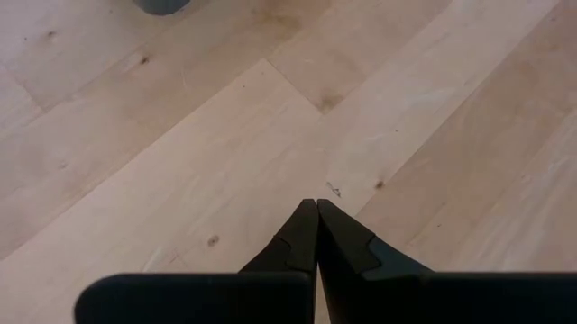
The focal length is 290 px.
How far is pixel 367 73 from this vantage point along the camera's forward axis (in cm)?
16.3

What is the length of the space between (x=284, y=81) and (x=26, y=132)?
0.423ft

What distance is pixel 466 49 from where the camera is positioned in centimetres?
17.3

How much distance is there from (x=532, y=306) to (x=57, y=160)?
0.574 feet

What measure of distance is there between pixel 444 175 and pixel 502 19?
11.4 centimetres

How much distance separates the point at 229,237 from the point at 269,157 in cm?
4.3

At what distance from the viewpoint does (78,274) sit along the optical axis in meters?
0.13

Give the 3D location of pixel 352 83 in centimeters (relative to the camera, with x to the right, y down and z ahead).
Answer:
(3.4, -4.5, 16.1)

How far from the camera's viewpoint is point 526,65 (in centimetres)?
17.3

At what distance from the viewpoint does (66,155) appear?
13.8cm

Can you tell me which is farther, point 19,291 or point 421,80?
point 421,80

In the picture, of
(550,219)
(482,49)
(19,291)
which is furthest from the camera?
(482,49)

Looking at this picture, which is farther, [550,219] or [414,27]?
[414,27]

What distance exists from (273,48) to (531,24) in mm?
163

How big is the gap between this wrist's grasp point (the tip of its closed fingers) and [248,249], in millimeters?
44

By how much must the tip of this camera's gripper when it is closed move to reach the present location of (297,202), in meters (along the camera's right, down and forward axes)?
(-0.007, -0.001, 0.032)

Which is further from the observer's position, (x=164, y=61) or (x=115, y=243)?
(x=164, y=61)

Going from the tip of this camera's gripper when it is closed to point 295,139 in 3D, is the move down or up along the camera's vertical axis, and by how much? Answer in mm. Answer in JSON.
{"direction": "up", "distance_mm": 32}

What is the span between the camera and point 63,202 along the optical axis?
0.436 feet

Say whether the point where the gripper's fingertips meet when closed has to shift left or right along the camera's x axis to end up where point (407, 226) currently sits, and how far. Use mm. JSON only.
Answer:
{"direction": "right", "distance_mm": 47}

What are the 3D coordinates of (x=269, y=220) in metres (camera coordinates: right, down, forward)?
(-0.010, 0.027, 0.139)

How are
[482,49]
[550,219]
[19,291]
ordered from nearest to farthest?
[19,291] < [550,219] < [482,49]

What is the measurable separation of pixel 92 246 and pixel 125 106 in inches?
2.70

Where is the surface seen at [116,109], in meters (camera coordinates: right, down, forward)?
(-0.088, -0.028, 0.146)

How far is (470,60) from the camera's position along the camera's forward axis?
0.560ft

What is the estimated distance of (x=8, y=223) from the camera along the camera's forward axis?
0.423ft

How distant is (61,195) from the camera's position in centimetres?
13.4
